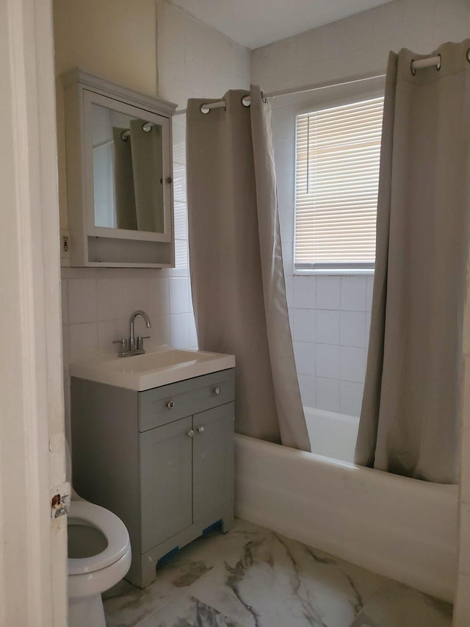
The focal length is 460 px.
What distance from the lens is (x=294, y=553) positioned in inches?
78.3

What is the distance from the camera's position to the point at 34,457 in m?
0.69

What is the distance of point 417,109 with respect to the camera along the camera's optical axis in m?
1.78

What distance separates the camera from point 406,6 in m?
2.41

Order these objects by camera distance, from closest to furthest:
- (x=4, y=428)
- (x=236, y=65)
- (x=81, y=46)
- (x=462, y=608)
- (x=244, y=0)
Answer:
(x=4, y=428), (x=462, y=608), (x=81, y=46), (x=244, y=0), (x=236, y=65)

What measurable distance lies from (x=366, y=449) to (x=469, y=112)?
135 centimetres

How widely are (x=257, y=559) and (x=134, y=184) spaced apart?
5.81 feet

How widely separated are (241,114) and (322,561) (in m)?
2.01

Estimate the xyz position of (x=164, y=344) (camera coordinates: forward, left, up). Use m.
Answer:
(2.46, 0.37, -0.16)

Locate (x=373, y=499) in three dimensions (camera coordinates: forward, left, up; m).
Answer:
(1.85, -0.55, -0.74)

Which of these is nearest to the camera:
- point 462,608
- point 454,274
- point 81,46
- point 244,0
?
point 462,608

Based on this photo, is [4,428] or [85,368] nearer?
[4,428]

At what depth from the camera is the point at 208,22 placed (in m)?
2.61

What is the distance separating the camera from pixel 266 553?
1.99 meters

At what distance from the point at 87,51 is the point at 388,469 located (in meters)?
2.20

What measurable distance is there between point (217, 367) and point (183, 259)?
770 millimetres

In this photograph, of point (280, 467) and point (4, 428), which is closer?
point (4, 428)

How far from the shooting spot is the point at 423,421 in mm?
1795

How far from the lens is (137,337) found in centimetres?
225

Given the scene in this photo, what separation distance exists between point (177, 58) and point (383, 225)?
4.90 feet

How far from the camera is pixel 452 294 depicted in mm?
1694

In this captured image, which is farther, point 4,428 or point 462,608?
point 462,608

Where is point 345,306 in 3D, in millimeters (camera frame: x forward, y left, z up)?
(2734, -653, 39)
